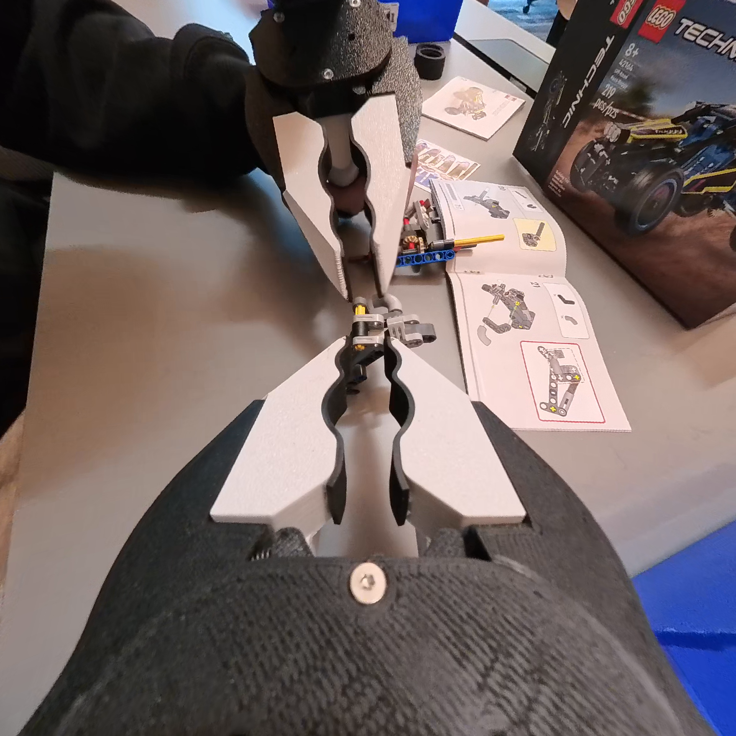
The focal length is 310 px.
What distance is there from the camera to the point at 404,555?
6.06 inches

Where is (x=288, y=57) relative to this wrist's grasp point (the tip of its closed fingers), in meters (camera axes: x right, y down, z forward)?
(-0.041, -0.146, 0.007)

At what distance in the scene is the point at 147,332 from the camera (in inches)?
8.04

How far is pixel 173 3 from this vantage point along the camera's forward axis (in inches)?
20.18

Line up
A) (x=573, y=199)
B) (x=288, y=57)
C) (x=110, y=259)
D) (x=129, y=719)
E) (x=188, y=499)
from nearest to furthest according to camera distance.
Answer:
(x=129, y=719)
(x=188, y=499)
(x=288, y=57)
(x=110, y=259)
(x=573, y=199)

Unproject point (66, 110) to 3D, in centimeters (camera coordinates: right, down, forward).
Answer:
(-23.0, -19.7, 23.6)

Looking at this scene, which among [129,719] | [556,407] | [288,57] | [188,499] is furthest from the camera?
[556,407]

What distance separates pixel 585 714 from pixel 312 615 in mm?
36

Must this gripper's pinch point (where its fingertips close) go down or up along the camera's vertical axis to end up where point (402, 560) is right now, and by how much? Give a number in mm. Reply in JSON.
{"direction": "down", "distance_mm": 47}

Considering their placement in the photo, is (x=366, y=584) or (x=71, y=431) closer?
(x=366, y=584)

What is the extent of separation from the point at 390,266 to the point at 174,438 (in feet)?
0.499

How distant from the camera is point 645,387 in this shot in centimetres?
21.4

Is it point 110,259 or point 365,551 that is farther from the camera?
point 110,259

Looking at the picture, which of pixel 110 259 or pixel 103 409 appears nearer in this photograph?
pixel 103 409

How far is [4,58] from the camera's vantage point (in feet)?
0.719

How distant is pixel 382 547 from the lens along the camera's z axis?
15.5cm

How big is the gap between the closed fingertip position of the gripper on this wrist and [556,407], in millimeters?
137

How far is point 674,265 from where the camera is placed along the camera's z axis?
236 mm

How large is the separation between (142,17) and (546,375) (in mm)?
759

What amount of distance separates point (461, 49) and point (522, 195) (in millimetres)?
411

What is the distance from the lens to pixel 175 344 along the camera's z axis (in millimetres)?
202

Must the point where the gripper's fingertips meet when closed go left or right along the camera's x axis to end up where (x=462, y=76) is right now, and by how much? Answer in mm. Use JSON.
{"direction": "right", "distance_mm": 141}

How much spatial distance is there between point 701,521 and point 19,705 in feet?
1.078

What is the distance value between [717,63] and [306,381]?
0.316 metres

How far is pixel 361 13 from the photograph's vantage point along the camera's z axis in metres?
0.160

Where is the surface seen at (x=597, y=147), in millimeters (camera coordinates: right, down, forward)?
(196, -188, 263)

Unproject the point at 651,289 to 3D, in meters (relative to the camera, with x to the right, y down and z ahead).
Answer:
(0.236, -0.065, 0.257)
